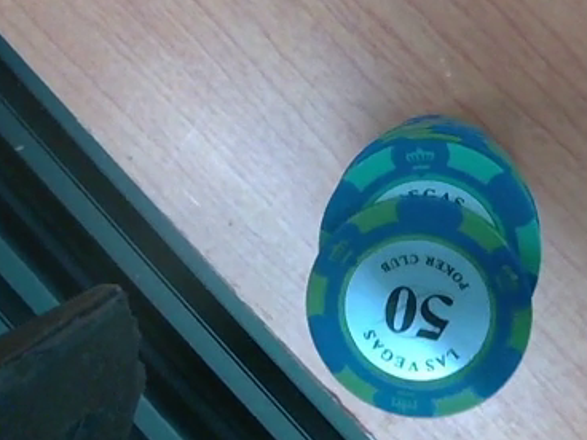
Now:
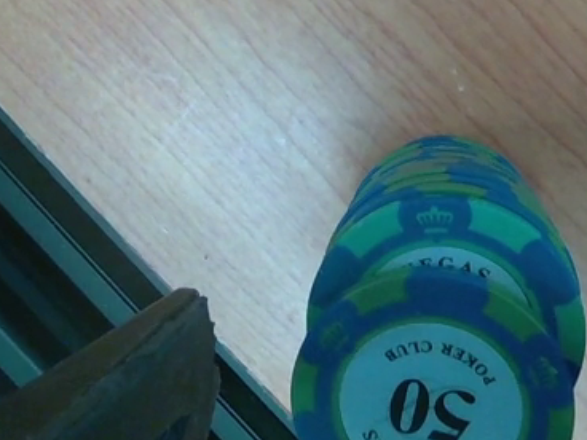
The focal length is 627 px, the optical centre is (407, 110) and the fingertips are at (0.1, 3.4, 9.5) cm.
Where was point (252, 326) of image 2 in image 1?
[269, 284]
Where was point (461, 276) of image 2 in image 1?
[441, 203]
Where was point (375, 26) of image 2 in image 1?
[375, 22]
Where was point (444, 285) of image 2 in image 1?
[427, 209]
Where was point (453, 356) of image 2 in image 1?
[435, 266]
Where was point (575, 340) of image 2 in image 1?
[531, 254]
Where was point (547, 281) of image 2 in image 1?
[509, 206]
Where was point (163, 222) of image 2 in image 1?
[194, 194]
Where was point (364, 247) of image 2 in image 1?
[365, 182]
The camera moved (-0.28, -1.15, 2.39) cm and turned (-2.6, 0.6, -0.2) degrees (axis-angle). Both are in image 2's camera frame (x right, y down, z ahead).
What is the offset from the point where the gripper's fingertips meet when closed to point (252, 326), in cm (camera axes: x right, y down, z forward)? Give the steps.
In image 1: (269, 284)
Lens distortion: small
Without the rotation = (269, 284) rotated by (2.6, -0.6, 0.2) degrees = (263, 254)
Parallax in y = 254 - 326 = -72 px
Pixels from centre = 254 - 110 = 144 px
Depth = (focal length * move down - pixels from centre * move ahead) / parallax = (627 * (-1.15) - 144 * 2.39) / (-72) = (-721.05 - 344.16) / (-72) = -1065.21 / (-72) = 14.8 cm
Right of the camera = (x - centre x) * depth / focal length = (252 - 407) * 14.8 / 627 = -3.7 cm
Down from the camera = (y - centre y) * depth / focal length = (326 - 110) * 14.8 / 627 = 5.1 cm
From the fingertips = (right, down, depth) - fingertips = (-3.7, 5.1, 14.8) - (0.1, 3.4, 9.5) = (-3.8, 1.7, 5.3) cm
Would closing now pinch that exact spot? no
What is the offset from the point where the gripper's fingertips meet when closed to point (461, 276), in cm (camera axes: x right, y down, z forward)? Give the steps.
In image 1: (441, 203)
Lens distortion: small
Without the rotation = (441, 203) rotated by (2.6, -0.6, 0.2) degrees = (434, 174)
Parallax in y = 174 - 276 = -102 px
Pixels from centre = 174 - 110 = 64 px
Depth = (focal length * move down - pixels from centre * move ahead) / parallax = (627 * (-1.15) - 64 * 2.39) / (-102) = (-721.05 - 152.96) / (-102) = -874.01 / (-102) = 8.6 cm
Right of the camera = (x - centre x) * depth / focal length = (461 - 407) * 8.6 / 627 = 0.7 cm
Down from the camera = (y - centre y) * depth / focal length = (276 - 110) * 8.6 / 627 = 2.3 cm
From the fingertips = (right, down, depth) - fingertips = (0.7, 2.3, 8.6) - (0.1, 3.4, 9.5) = (0.6, -1.1, -0.9) cm
Would closing now pinch that exact spot? maybe
